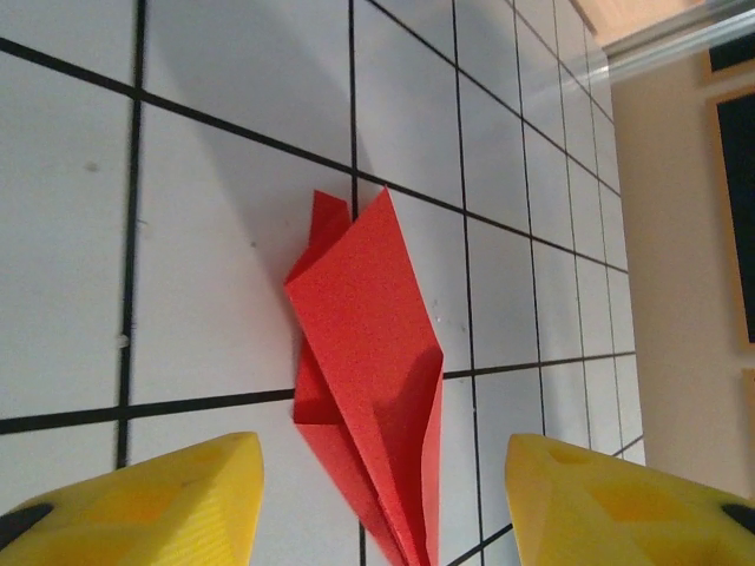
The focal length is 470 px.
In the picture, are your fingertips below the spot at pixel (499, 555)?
no
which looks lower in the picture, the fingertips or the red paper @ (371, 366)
the fingertips
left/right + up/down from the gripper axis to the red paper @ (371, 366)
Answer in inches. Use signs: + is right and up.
-0.2, -2.2
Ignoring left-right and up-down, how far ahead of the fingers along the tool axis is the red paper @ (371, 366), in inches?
4.2
